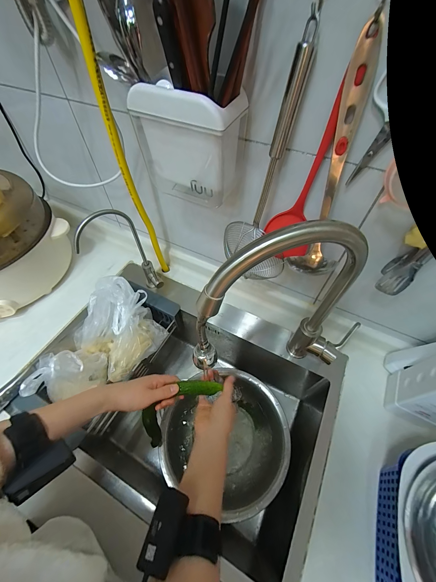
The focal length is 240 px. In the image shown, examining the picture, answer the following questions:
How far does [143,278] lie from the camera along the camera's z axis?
2.304 feet

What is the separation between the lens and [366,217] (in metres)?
0.371

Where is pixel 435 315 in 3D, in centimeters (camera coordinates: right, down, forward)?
(40.2, 4.6, 44.2)

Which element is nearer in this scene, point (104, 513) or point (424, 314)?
point (104, 513)

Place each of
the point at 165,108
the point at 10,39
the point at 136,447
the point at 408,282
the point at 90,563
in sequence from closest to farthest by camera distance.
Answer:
the point at 90,563
the point at 165,108
the point at 408,282
the point at 10,39
the point at 136,447

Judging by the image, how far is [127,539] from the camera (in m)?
0.374

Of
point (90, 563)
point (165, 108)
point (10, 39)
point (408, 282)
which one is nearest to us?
point (90, 563)

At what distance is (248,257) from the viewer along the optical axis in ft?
0.806

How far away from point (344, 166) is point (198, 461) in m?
0.473

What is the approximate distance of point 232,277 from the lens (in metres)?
0.258

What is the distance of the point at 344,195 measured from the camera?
0.362 metres

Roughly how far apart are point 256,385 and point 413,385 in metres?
0.315

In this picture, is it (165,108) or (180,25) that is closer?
(180,25)

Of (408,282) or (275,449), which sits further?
(275,449)

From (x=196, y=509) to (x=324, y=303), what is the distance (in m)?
0.338

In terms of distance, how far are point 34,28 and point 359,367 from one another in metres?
0.844

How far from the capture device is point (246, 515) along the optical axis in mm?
461

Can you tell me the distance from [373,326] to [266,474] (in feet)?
1.298

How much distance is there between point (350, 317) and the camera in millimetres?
539

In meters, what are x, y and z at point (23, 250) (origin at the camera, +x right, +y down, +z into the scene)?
(-0.444, -0.092, 0.548)

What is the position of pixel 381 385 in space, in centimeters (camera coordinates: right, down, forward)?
(35.6, 20.5, 52.1)

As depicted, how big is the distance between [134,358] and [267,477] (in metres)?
0.384

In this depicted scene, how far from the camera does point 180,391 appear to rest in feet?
1.429
